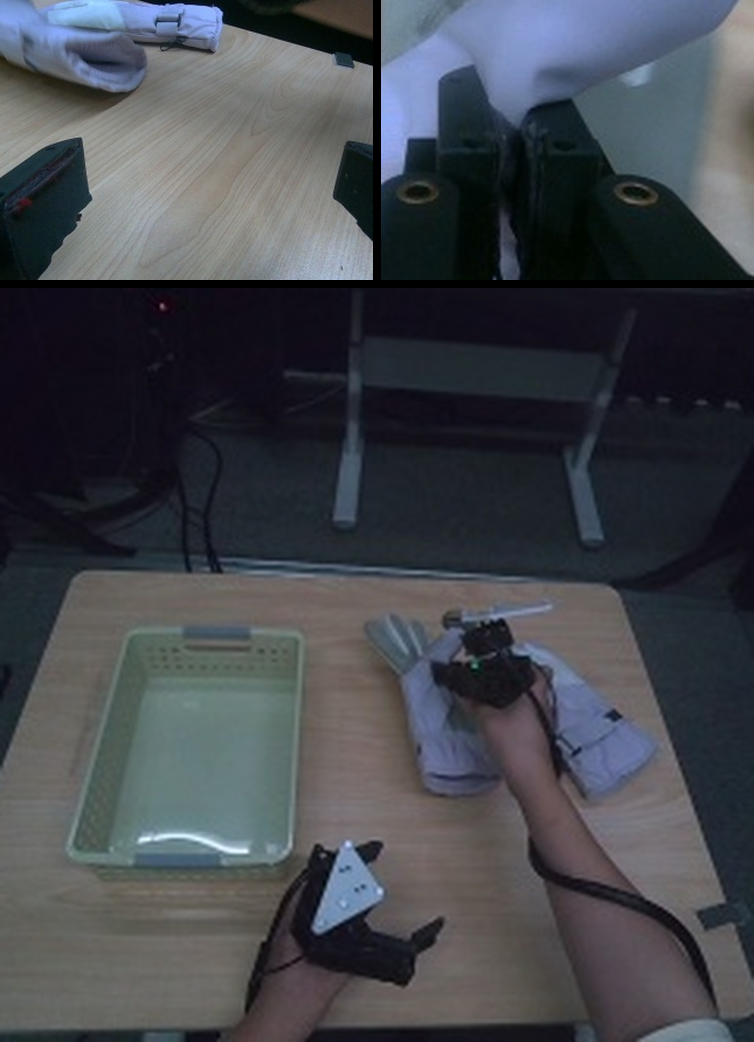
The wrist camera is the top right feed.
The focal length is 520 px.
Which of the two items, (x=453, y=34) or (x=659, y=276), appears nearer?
(x=659, y=276)

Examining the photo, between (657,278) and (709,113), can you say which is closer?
(657,278)

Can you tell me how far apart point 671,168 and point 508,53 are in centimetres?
10.0

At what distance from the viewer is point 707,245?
2.70 inches

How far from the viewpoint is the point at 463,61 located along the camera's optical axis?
0.12 meters

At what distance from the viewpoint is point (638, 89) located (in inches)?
7.45

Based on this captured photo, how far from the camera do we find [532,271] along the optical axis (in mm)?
85

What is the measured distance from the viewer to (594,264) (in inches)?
3.12

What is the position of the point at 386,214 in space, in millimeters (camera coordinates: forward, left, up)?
(66, 24, -10)

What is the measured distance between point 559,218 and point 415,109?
0.185 feet

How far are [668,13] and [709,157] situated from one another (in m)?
0.11

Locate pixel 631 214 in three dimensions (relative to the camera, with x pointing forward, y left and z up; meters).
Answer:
(0.073, -0.008, -0.009)

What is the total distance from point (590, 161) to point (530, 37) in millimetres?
28

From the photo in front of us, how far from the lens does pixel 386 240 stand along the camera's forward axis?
0.06 m

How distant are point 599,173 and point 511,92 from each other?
0.03 meters

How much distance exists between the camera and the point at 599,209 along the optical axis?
0.07 m

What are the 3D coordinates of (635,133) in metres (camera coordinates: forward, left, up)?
(0.184, -0.022, 0.003)

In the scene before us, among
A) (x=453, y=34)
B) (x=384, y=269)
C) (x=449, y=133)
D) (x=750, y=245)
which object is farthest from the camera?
(x=750, y=245)

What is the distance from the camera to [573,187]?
8.0 cm

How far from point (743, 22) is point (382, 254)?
0.18 metres

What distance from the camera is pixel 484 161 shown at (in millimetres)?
78

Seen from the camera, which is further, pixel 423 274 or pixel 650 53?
pixel 650 53

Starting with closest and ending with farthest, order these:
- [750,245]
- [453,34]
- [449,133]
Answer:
1. [449,133]
2. [453,34]
3. [750,245]
